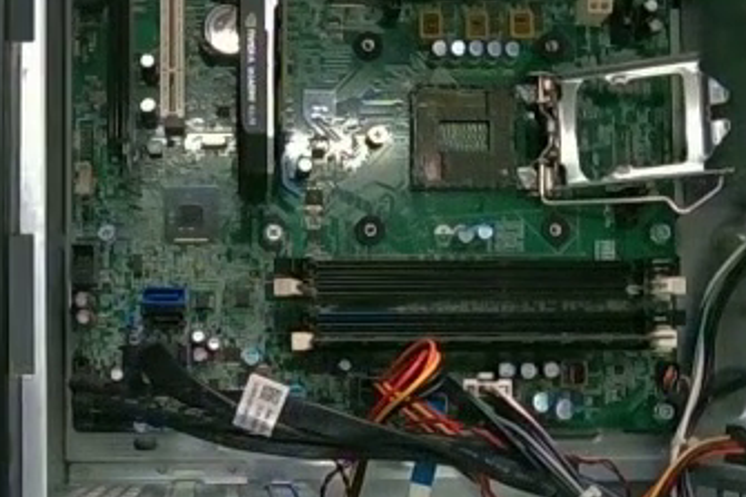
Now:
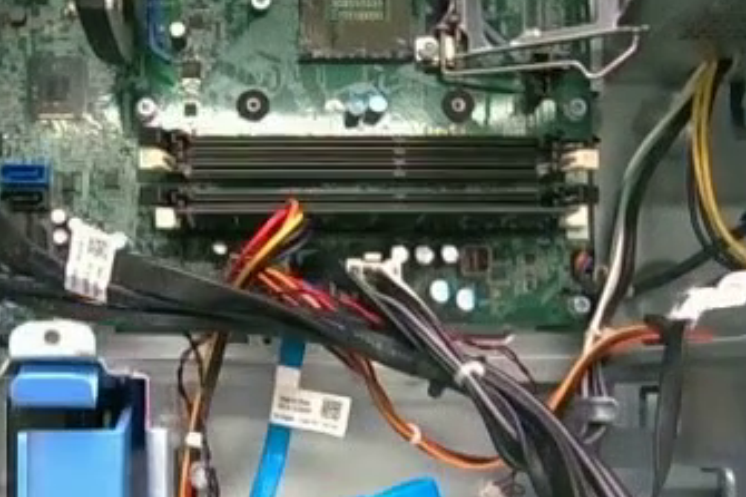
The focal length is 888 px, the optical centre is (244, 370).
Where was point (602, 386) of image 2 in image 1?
[689, 492]
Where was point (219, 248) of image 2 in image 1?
[343, 365]
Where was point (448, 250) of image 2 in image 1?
[550, 366]
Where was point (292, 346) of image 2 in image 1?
[425, 467]
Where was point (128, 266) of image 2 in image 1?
[294, 409]
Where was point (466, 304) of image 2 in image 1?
[565, 413]
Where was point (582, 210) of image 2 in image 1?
[672, 333]
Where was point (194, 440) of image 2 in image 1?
out of view
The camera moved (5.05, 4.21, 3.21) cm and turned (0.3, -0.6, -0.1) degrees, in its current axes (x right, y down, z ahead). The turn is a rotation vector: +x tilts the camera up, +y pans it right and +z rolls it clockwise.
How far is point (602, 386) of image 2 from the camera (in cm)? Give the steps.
Same point in image 1: (689, 492)
Lens distortion: small
With the camera's turn undone = (689, 492) rotated by (-0.3, 0.6, 0.1) degrees = (701, 498)
Shift in y = 498 - 386 = 112 px
Pixels from centre = 498 - 370 = 128 px
Depth = (focal length × move down - pixels from centre × move ahead) / shift = (888 × 4.21 - 128 × 3.21) / 112 = (3738.48 - 410.88) / 112 = 3327.6 / 112 = 29.7 cm
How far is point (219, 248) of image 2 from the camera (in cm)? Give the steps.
Same point in image 1: (343, 365)
Lens distortion: small
With the camera's turn undone = (343, 365) rotated by (-0.3, 0.6, 0.1) degrees = (352, 370)
Shift in x = 352 - 219 = 133 px
Pixels from centre = 352 - 244 = 108 px
Depth = (focal length × move right - pixels from centre × move ahead) / shift = (888 × 5.05 - 108 × 3.21) / 133 = (4484.4 - 346.68) / 133 = 4137.72 / 133 = 31.1 cm
